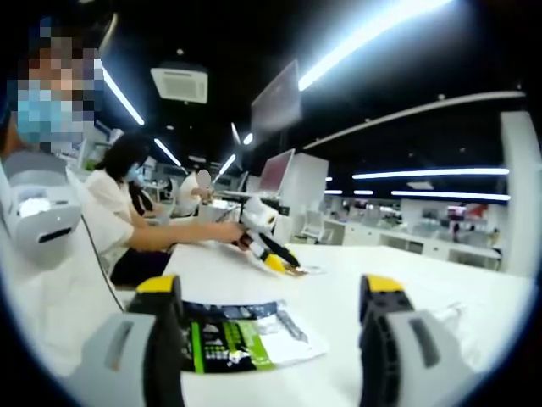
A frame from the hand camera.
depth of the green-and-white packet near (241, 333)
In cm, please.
15.6
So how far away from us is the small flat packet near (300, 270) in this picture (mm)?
410
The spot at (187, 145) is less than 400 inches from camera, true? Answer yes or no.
Yes.
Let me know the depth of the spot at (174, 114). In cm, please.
315.9
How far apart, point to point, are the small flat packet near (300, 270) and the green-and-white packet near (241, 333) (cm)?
27.7
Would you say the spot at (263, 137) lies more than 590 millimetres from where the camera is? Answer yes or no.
Yes.
